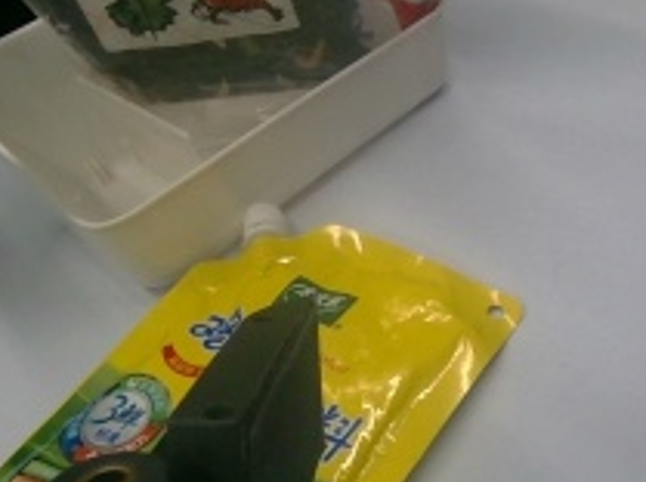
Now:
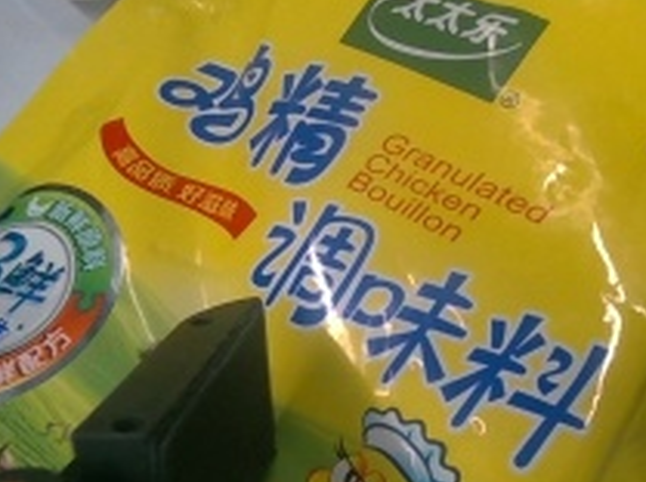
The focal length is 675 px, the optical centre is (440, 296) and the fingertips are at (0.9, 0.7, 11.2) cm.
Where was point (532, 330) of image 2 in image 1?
[335, 410]
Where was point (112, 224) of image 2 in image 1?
[167, 390]
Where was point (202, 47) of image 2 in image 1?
[210, 308]
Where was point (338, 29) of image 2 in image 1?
[271, 300]
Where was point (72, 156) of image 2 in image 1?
[147, 360]
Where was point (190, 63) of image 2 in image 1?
[204, 316]
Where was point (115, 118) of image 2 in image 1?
[168, 343]
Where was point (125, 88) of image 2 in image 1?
[173, 329]
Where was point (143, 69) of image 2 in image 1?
[182, 320]
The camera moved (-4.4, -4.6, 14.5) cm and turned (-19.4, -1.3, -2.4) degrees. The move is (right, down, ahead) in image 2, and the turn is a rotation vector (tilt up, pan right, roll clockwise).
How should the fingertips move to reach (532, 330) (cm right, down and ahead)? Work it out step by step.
Match in image 1: (335, 410)
Lens distortion: small
With the camera's turn undone = (335, 410) rotated by (19.4, 1.3, 2.4) degrees = (351, 175)
Parallax in x = 351 − 532 = -181 px
Pixels from centre = 351 − 440 = -89 px
Depth = (focal length × move right − pixels from centre × move ahead) ÷ parallax = (675 × (-4.4) − (-89) × 14.5) ÷ (-181) = (-2970 − (-1290.5)) ÷ (-181) = -1679.5 ÷ (-181) = 9.3 cm
Right of the camera = (x − centre x) × depth ÷ focal length = (532 − 440) × 9.3 ÷ 675 = 1.3 cm
Down from the camera = (y − centre y) × depth ÷ focal length = (330 − 296) × 9.3 ÷ 675 = 0.5 cm
Offset = (right, down, depth) − fingertips = (1.3, 0.5, 9.3) − (0.9, 0.7, 11.2) = (0.4, -0.2, -1.9) cm
Between the fingers? yes
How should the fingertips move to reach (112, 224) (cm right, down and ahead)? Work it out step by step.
Match in image 1: (167, 390)
Lens distortion: small
With the camera's turn undone = (167, 390) rotated by (19.4, 1.3, 2.4) degrees = (182, 148)
Parallax in y = 148 − 224 = -76 px
Pixels from centre = 148 − 296 = -148 px
Depth = (focal length × move down − pixels from centre × move ahead) ÷ parallax = (675 × (-4.6) − (-148) × 14.5) ÷ (-76) = (-3105 − (-2146)) ÷ (-76) = -959 ÷ (-76) = 12.6 cm
Right of the camera = (x − centre x) × depth ÷ focal length = (112 − 440) × 12.6 ÷ 675 = -6.1 cm
Down from the camera = (y − centre y) × depth ÷ focal length = (224 − 296) × 12.6 ÷ 675 = -1.3 cm
Offset = (right, down, depth) − fingertips = (-6.1, -1.3, 12.6) − (0.9, 0.7, 11.2) = (-7.0, -2.0, 1.4) cm
Between the fingers? no
